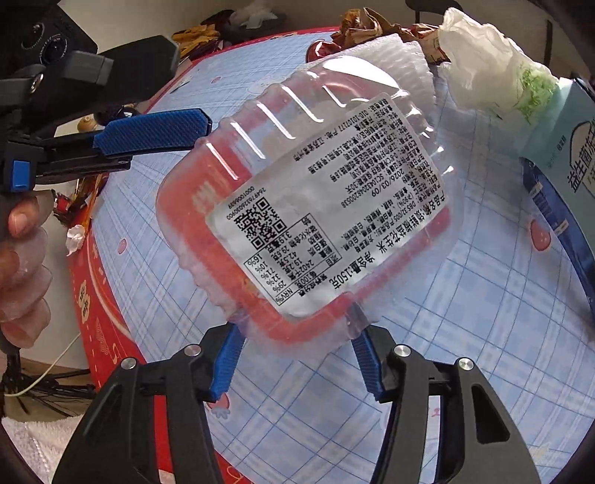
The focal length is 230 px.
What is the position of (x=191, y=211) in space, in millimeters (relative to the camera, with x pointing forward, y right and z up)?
(70, -35, 12)

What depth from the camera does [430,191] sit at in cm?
7.1

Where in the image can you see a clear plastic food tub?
(316,185)

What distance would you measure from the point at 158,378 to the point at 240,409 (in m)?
0.100

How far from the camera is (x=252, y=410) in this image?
0.425ft

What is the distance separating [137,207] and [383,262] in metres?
0.346

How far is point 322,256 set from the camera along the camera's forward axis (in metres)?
0.074

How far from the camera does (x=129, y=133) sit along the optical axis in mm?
72

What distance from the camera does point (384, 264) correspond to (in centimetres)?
7.6

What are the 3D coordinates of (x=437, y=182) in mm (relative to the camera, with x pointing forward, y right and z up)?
(70, 52, 24)

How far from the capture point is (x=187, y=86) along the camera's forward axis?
0.431 m

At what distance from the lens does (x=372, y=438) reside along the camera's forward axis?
0.097 metres

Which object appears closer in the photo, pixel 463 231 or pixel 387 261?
pixel 387 261

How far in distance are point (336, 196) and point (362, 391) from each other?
113 millimetres

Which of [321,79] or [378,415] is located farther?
[378,415]

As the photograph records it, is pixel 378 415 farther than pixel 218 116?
No

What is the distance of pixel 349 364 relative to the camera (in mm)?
122

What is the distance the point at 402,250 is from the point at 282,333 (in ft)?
0.173
